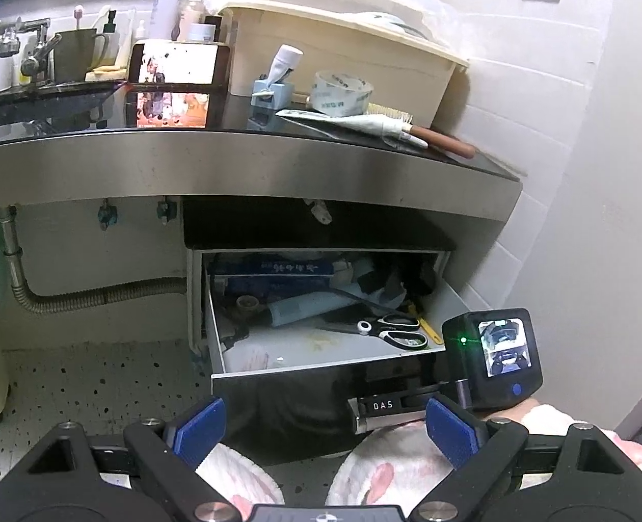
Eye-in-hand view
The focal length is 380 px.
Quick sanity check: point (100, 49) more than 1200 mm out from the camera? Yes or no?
no
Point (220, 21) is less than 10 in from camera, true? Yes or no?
no
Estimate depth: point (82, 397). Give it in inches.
33.5 in
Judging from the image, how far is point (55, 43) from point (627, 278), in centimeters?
104.1 cm
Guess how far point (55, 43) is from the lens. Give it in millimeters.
530 mm
